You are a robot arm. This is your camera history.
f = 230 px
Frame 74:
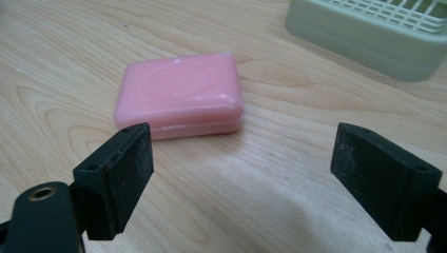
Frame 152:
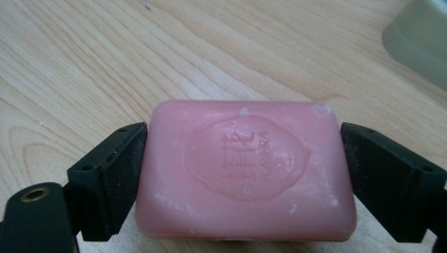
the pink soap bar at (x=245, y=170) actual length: 6.9 cm
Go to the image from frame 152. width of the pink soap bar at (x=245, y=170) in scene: 4.5 cm
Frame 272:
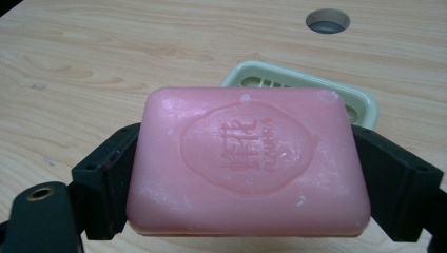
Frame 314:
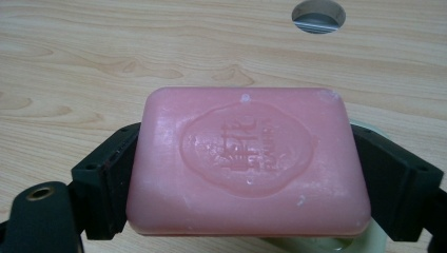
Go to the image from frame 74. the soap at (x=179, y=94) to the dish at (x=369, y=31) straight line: 14.1 cm
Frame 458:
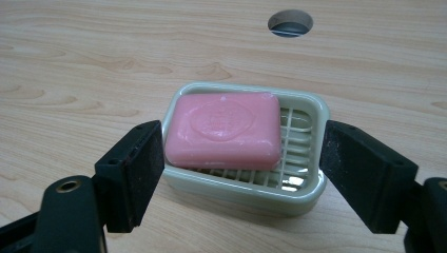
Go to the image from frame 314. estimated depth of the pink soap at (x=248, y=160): 7.4 cm
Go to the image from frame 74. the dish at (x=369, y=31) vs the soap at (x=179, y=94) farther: the dish
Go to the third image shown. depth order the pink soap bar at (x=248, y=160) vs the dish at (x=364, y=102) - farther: the dish
